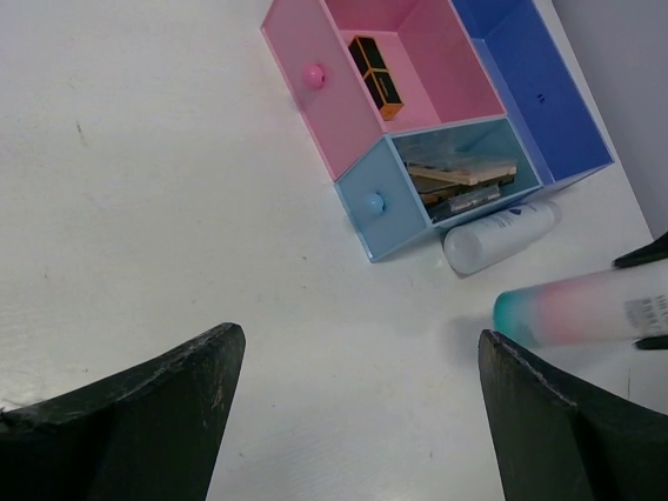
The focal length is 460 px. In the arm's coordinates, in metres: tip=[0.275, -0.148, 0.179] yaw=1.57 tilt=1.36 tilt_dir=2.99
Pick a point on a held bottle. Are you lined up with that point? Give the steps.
Held bottle: pixel (613, 312)
Spot straight below the gripper: (210, 409)
Offset right in the image ~ 0.181 m
Offset up in the image ~ 0.051 m
Image right, in the arm's axes = (cos(yaw), sin(yaw)) = (cos(1.57), sin(1.57)) = (0.001, 1.000)
Image up, in the arm's axes = (-sin(yaw), cos(yaw)) = (-1.000, 0.001)
Move = offset right * image right + offset up * image up = 0.181 * (0.001, 1.000) + 0.051 * (-1.000, 0.001) = (-0.051, 0.181) m
Target = tip + move = (0.275, -0.148) + (-0.051, 0.181) = (0.224, 0.033) m
Length of the move = sqrt((-0.051)**2 + 0.181**2) = 0.188 m
Lined up (within 0.02 m)? 0.188 >= 0.02, so no
